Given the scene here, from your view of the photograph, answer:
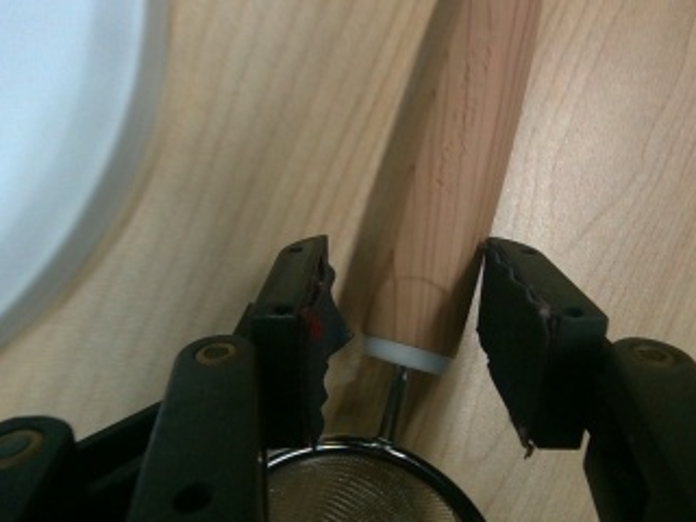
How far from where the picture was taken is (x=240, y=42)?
12.0 centimetres

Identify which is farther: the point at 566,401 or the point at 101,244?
the point at 101,244

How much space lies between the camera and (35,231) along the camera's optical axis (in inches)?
4.23

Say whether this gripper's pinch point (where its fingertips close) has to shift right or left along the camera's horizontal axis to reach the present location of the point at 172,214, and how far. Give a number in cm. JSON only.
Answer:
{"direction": "left", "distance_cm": 5.7}

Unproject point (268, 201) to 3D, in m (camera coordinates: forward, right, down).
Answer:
(0.119, -0.020, -0.015)

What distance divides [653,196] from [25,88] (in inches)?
6.13

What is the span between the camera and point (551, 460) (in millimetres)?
118

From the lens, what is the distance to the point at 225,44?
12.0cm

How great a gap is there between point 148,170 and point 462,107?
0.08m

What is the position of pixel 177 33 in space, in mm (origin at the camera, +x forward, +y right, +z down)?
(120, -43, -58)

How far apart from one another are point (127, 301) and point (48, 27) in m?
0.07

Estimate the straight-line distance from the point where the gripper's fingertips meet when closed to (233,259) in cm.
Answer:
4.3

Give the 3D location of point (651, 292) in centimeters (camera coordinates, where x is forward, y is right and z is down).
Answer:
(11.9, 7.9, 0.8)

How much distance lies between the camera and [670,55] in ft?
0.40

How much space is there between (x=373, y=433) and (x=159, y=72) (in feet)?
0.34

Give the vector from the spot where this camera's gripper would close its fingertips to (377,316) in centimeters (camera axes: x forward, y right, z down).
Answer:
(-2.4, -0.8, 0.4)

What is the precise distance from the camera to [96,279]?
11.8 cm

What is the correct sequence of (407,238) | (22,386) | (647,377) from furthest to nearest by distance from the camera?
(22,386)
(407,238)
(647,377)

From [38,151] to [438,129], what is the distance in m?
0.09

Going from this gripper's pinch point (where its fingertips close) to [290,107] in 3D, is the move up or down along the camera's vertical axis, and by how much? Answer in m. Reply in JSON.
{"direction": "up", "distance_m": 0.045}

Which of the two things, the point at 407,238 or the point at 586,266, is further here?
the point at 586,266

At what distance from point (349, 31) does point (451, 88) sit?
0.128ft

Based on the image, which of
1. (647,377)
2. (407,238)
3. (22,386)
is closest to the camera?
(647,377)

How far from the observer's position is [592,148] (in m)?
0.12

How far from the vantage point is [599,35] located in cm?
12.1

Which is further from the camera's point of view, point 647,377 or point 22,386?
point 22,386

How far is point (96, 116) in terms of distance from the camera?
0.11 metres
